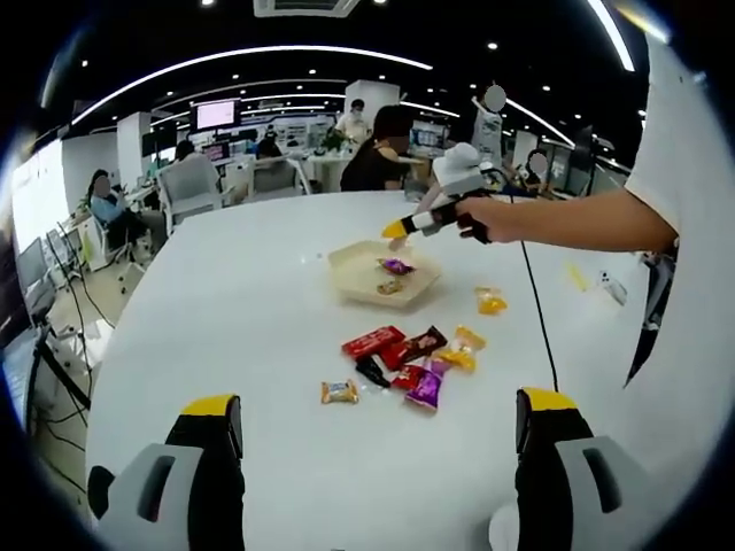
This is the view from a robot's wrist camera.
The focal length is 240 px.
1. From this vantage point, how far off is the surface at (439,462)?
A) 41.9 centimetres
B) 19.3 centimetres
B) 19.3 centimetres
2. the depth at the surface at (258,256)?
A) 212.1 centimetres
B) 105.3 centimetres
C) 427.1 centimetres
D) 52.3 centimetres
D) 52.3 centimetres
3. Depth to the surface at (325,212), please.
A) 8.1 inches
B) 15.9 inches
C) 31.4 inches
C) 31.4 inches
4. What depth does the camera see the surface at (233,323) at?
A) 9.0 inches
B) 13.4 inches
B) 13.4 inches
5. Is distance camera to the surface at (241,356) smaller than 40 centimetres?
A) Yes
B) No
A) Yes
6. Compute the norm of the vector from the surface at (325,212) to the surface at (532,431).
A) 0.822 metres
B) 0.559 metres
A) 0.822 metres
